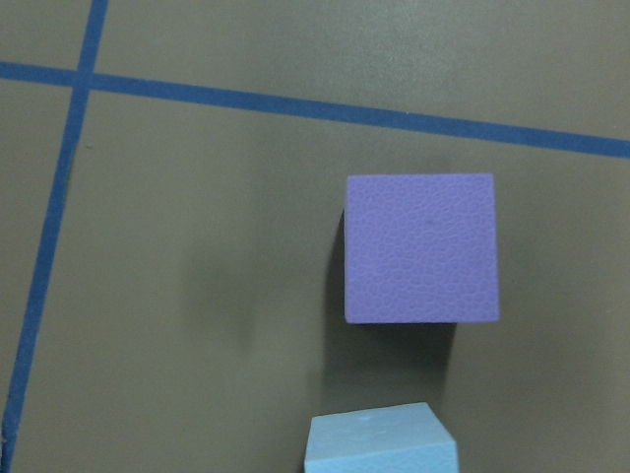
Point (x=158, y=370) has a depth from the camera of 24 centimeters.
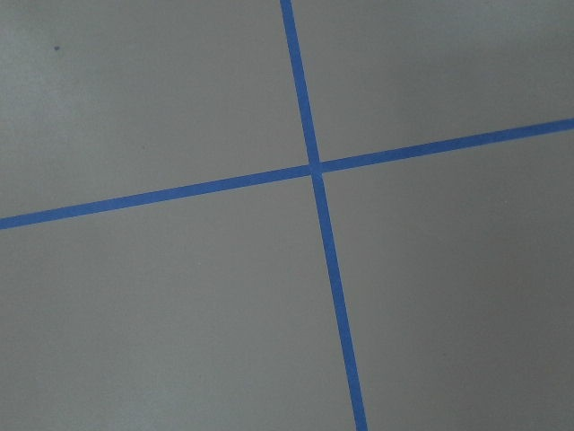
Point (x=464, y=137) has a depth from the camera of 38 centimeters.
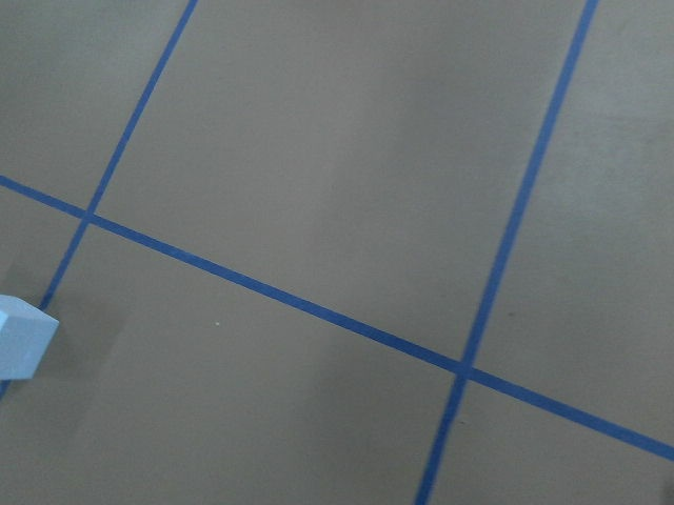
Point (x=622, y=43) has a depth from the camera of 44 centimeters.
